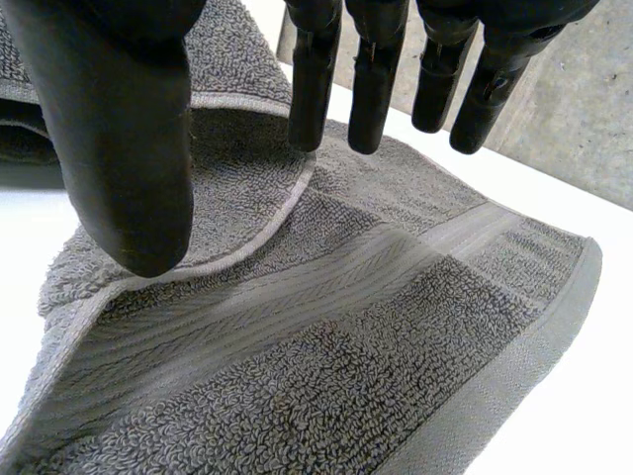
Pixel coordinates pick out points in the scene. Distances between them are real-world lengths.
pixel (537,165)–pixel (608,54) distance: 168 mm
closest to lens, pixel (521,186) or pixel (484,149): pixel (521,186)
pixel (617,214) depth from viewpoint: 520 mm
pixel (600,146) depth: 552 mm
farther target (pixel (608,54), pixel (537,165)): pixel (537,165)
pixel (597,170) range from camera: 560 mm
